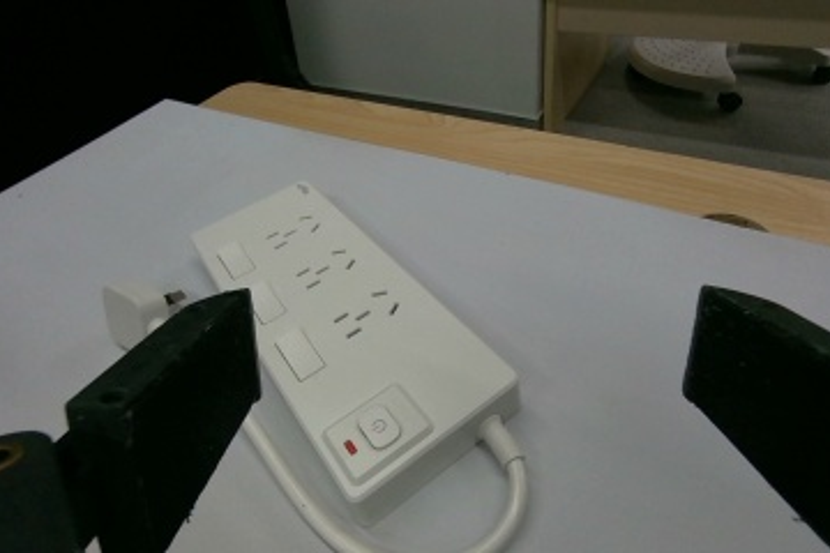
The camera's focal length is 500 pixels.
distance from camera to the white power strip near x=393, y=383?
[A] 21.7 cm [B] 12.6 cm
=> A
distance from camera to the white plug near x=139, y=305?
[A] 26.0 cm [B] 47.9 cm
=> A
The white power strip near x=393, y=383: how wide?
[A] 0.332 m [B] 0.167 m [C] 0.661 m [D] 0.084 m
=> D
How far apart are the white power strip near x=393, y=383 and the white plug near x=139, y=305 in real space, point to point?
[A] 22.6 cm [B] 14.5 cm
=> B
